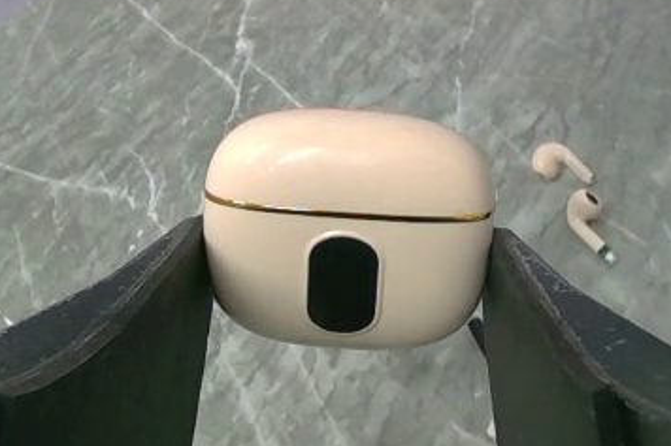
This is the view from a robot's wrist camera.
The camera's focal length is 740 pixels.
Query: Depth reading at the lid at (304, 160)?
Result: The camera is separated from the lid at (304, 160) by 12.7 cm.
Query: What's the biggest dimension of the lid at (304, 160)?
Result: Physically, the lid at (304, 160) is about 4.9 cm in length.
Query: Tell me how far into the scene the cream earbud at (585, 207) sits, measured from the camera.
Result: From the look of it, the cream earbud at (585, 207) is 33.3 cm from the camera.
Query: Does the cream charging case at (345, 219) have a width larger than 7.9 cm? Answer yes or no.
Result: no
